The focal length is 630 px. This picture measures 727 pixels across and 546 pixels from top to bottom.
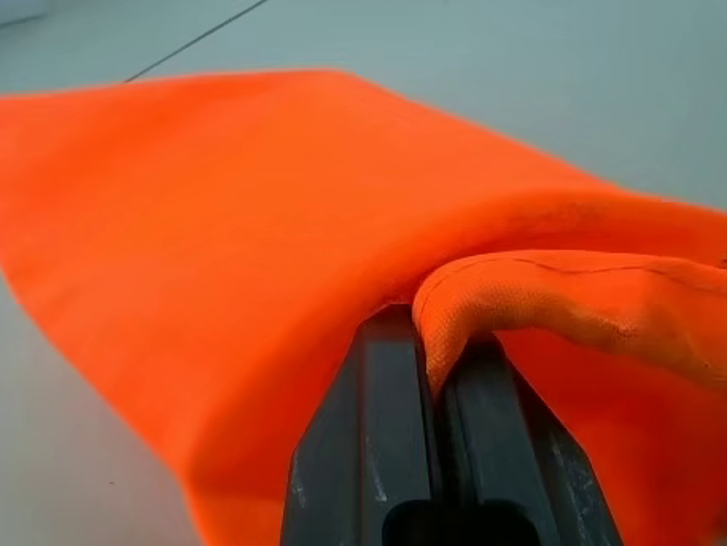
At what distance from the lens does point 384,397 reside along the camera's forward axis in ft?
0.225

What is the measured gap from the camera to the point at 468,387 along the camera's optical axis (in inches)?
2.74

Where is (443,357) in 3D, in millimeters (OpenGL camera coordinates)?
(9, -10, -73)

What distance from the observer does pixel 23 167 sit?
0.568 feet

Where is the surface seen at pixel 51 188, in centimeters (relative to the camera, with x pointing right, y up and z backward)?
(-8.6, 2.3, -17.1)

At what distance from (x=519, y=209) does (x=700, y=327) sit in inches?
1.17

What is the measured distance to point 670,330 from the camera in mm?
80

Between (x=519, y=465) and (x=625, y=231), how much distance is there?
5.1 cm

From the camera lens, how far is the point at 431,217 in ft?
0.312

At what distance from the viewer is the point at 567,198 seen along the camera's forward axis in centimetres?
9.6

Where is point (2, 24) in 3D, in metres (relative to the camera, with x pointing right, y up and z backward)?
(-0.208, 0.143, -0.357)

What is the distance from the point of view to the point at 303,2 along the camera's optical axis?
0.338 m

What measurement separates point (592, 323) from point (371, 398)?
29 millimetres

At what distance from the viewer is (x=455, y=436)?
6.7 cm

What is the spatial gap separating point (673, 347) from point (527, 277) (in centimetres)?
2.2

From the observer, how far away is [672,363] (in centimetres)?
8.2
